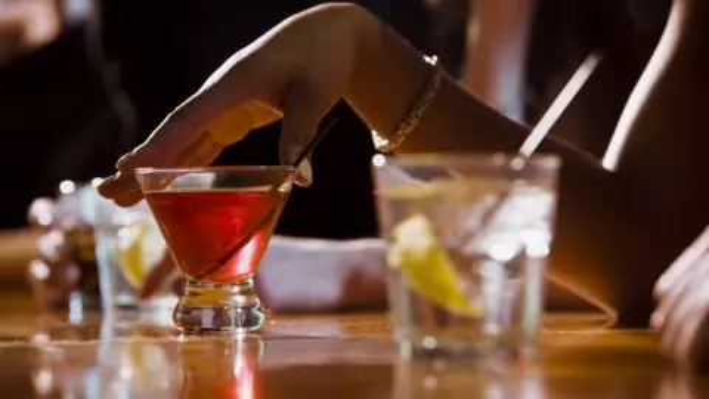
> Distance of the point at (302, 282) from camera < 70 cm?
no
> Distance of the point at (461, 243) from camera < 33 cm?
no
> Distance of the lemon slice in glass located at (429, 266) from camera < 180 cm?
yes
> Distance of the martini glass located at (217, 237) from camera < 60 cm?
no
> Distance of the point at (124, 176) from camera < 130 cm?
yes
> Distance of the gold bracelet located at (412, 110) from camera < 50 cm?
no
